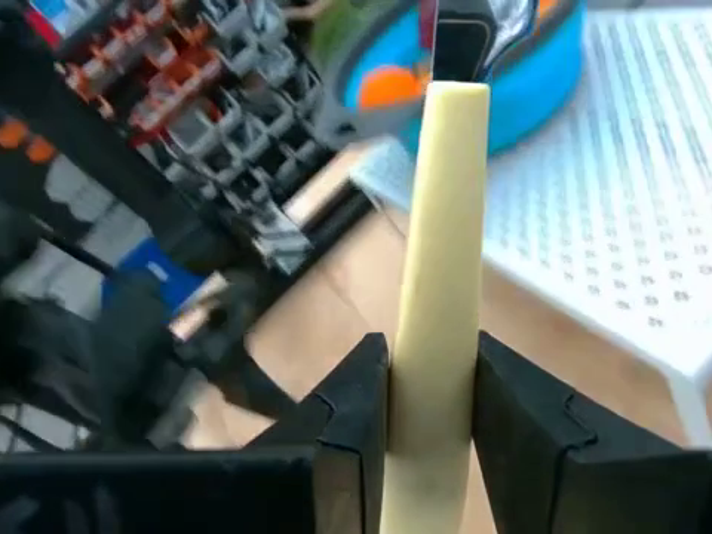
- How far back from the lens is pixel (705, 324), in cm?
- 18.2 centimeters
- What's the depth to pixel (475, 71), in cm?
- 11.6 centimeters
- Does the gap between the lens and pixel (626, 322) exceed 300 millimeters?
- nope
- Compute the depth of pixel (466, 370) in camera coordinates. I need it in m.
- 0.090 meters
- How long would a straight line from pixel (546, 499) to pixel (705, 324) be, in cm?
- 16.6 centimeters
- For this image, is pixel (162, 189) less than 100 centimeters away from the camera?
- yep
